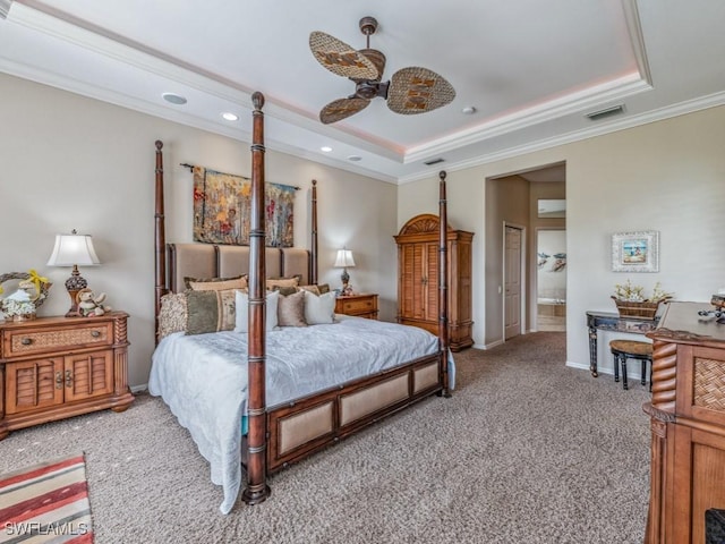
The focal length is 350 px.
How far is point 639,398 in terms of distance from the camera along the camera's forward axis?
3406mm

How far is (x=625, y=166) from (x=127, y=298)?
5.73m

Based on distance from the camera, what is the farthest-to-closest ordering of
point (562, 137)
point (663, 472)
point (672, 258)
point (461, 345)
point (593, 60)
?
point (461, 345) → point (562, 137) → point (672, 258) → point (593, 60) → point (663, 472)

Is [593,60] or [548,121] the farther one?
[548,121]

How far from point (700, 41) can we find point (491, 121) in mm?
2046

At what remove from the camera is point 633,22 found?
246 cm

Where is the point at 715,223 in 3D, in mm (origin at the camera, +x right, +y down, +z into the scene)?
(3592, -490, 3518)

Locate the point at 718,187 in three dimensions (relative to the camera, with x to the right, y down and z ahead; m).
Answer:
(3.61, -0.86, 3.51)

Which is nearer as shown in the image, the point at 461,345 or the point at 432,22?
the point at 432,22

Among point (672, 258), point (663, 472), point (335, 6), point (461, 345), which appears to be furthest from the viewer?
point (461, 345)

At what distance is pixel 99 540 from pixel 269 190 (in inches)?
148

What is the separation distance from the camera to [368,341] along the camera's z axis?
285 cm

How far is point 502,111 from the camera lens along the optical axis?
4.19 metres

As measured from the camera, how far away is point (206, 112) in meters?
3.77

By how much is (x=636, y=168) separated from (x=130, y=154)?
555 cm

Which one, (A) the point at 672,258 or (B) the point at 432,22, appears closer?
(B) the point at 432,22

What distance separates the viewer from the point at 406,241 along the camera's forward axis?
233 inches

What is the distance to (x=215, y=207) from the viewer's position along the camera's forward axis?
13.5 ft

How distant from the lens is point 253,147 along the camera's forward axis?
1997 millimetres

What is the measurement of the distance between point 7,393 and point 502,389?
14.1ft

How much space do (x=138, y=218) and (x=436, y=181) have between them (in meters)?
4.45

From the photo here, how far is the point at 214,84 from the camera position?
10.9ft

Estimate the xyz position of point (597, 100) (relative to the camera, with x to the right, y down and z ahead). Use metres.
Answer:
(2.46, -1.80, 3.62)
